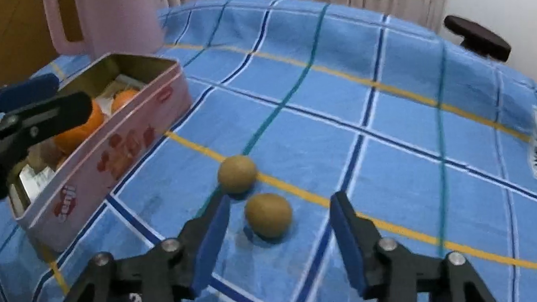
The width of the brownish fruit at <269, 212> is 1.0 inches.
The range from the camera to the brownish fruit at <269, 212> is 5.0 inches.
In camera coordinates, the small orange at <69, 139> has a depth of 4.9 inches.
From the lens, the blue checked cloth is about 8.7 inches away.
